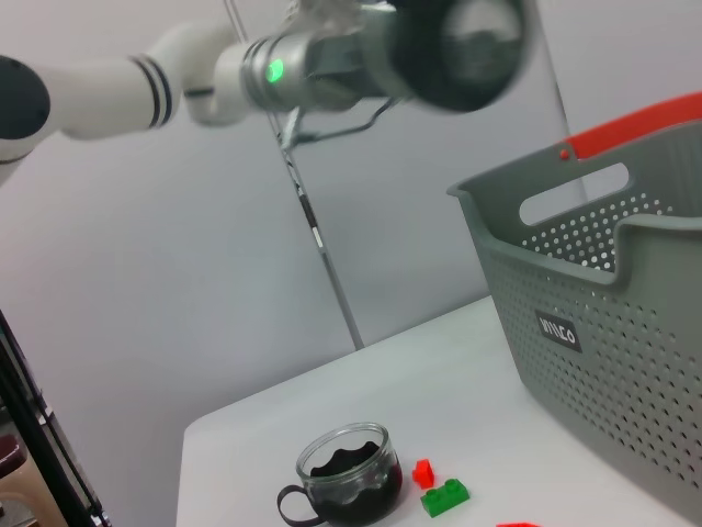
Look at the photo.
1. Checking: how far is the surface at column 81, row 239 from my camera right now? Answer in a sentence.
The surface at column 81, row 239 sits 79.5cm from the camera.
2. Looking at this photo, what's the depth of the surface at column 611, row 133? Answer in a sentence.
The estimated depth of the surface at column 611, row 133 from the camera is 62.1cm.
3. Check whether the surface at column 412, row 351 lies at a greater depth than the surface at column 439, row 422. Yes or no?
yes
4. What's the z-distance of the surface at column 664, row 116 from the camera? Answer in a sentence.
Along the camera's viewing axis, the surface at column 664, row 116 is 61.7cm out.
